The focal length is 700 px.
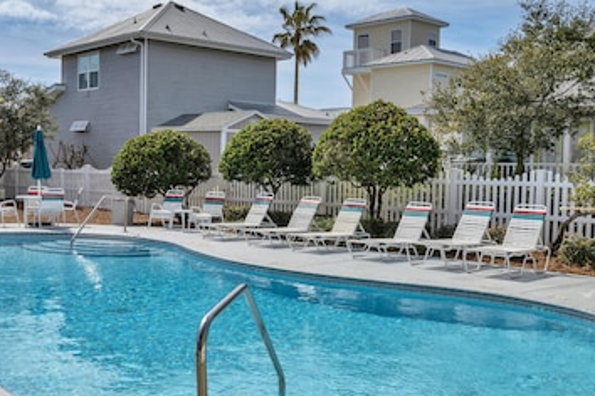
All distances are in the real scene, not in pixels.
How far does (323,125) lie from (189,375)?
2115 centimetres

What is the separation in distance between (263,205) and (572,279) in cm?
734

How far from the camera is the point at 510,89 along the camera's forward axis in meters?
14.5

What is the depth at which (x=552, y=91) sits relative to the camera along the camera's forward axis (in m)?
14.6

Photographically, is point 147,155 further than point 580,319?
Yes

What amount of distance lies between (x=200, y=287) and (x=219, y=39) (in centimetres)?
1710

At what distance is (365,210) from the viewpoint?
16080 mm

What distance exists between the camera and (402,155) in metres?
14.6

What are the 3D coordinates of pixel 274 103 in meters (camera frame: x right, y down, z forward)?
(-0.96, -3.95, 29.24)

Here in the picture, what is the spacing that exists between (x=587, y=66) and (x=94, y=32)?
67.3 feet

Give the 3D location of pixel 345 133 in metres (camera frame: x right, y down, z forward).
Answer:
(1.01, -1.37, 14.97)

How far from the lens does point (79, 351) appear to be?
25.6 feet

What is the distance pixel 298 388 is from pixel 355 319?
2.85 metres

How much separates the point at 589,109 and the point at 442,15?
16.5 m

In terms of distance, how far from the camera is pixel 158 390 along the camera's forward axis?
6.60 meters

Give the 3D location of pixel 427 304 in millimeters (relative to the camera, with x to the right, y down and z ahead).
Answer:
(1864, 1534, 10110)

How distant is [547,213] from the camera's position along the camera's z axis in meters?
13.1

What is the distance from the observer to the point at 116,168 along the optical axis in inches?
753

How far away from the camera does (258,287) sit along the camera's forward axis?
37.9ft

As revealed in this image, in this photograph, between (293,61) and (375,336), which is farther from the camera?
(293,61)

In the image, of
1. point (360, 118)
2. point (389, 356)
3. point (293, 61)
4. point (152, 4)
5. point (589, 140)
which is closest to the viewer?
point (389, 356)

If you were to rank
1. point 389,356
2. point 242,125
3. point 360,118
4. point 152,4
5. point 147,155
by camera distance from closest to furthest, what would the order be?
point 389,356, point 360,118, point 147,155, point 242,125, point 152,4

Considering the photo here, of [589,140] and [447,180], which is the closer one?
[589,140]
